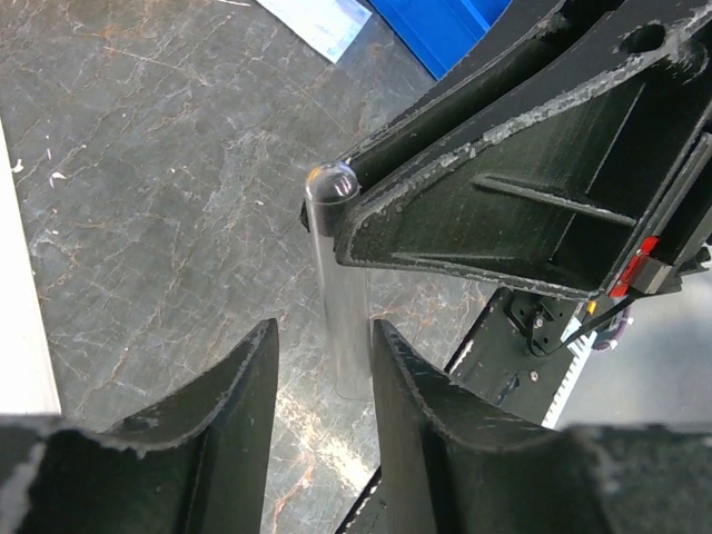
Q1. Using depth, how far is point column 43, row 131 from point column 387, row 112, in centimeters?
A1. About 30.8cm.

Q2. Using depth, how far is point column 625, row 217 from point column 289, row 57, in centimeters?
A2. About 39.5cm.

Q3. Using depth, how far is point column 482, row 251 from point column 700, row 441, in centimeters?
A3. About 9.4cm.

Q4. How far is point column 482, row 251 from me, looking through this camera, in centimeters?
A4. About 12.6cm.

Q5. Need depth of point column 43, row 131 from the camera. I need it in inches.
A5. About 13.0in.

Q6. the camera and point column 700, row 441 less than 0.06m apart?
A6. Yes.

